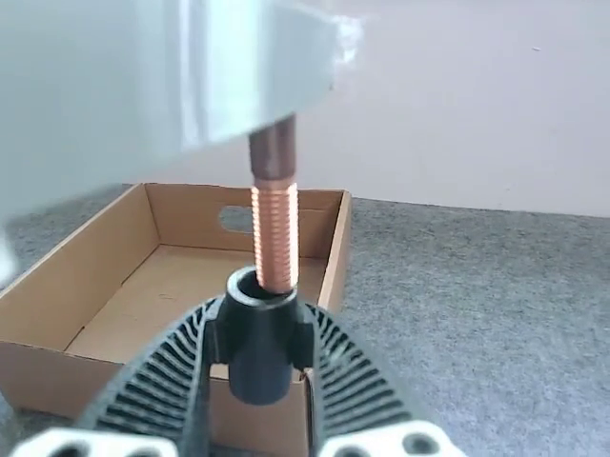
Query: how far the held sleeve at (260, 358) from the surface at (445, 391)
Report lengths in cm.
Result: 19.3 centimetres.
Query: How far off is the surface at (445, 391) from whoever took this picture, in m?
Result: 0.265 metres.
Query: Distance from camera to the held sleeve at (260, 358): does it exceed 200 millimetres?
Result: No.
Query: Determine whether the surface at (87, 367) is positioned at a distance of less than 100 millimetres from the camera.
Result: No.
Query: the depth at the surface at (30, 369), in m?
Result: 0.238 metres.
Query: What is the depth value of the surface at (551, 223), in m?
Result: 0.430 metres.
